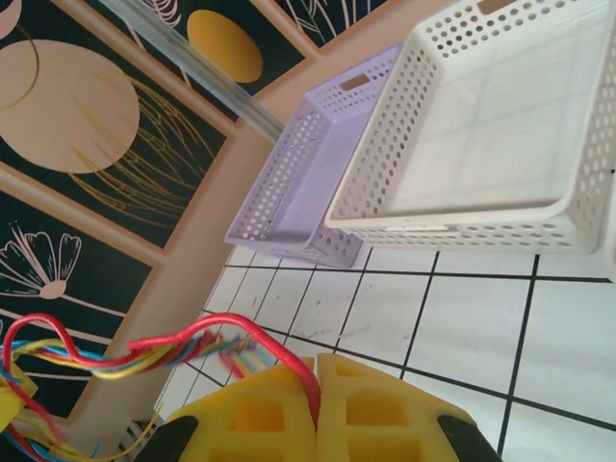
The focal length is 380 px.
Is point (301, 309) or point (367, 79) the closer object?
point (301, 309)

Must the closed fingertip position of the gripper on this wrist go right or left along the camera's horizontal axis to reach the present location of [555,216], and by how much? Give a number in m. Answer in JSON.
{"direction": "right", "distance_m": 0.160}

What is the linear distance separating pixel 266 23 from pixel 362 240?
495 mm

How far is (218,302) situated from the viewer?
0.733 m

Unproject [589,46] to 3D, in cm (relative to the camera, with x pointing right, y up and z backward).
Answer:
(29.3, 19.6, -39.2)

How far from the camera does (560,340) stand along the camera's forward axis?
27.8 centimetres

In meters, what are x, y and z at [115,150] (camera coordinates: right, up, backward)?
(-0.388, 0.170, -0.761)

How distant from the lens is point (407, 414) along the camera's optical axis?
2.52 inches

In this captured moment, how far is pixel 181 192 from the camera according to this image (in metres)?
0.838

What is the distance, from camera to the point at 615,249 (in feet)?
0.921

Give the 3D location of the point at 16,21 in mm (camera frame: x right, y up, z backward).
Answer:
(-519, 380, -674)

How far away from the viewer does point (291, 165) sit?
72.3 cm

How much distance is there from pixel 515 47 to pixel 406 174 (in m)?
0.206

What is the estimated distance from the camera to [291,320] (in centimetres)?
53.3

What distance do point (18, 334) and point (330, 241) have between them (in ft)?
1.905

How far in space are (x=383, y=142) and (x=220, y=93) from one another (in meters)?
0.547

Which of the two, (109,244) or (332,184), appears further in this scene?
(109,244)

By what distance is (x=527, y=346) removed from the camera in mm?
293

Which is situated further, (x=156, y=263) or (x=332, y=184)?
(x=156, y=263)

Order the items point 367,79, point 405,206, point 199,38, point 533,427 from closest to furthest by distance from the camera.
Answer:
point 533,427, point 405,206, point 367,79, point 199,38

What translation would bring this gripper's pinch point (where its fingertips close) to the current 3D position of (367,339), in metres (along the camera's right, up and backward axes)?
(0.063, -0.079, -0.322)

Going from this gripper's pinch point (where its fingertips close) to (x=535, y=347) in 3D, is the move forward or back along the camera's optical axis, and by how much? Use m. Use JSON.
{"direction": "forward", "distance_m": 0.195}

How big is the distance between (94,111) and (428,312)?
72.6 centimetres

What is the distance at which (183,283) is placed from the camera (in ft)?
2.701

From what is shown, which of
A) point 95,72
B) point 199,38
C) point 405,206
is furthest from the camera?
point 199,38

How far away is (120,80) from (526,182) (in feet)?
2.526

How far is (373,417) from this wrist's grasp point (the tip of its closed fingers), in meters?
0.024
